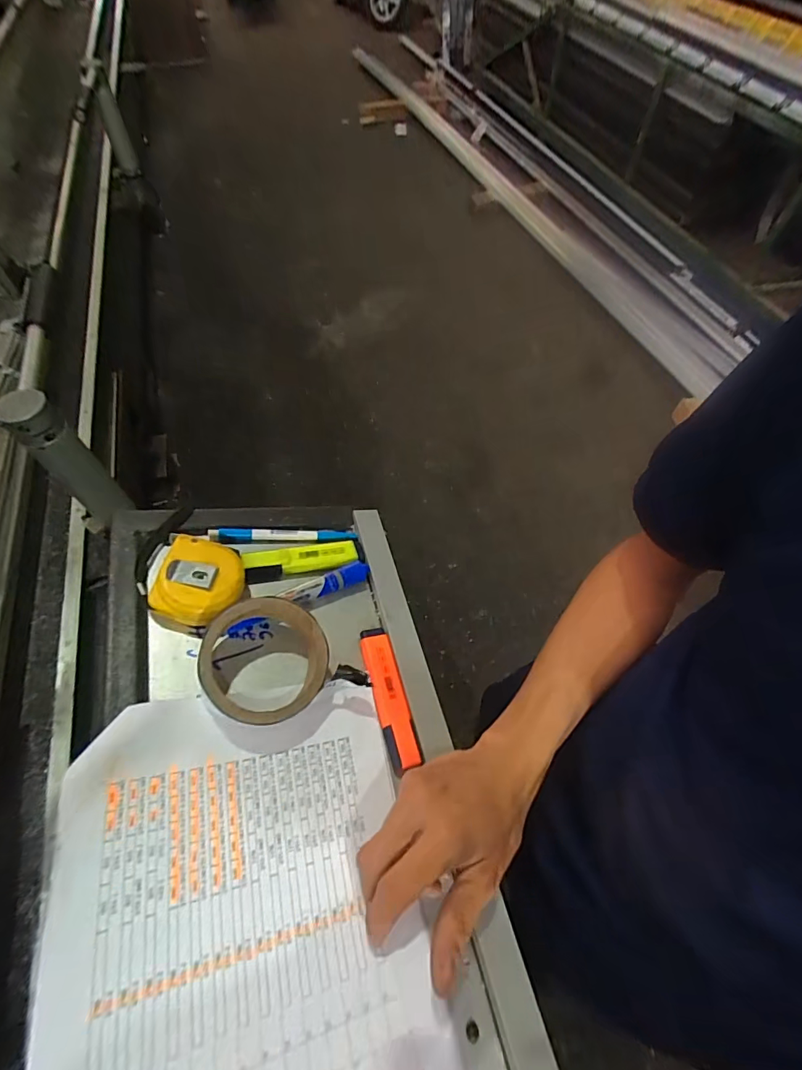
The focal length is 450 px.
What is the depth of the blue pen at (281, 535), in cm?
44.4
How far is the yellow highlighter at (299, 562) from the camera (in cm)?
43.1
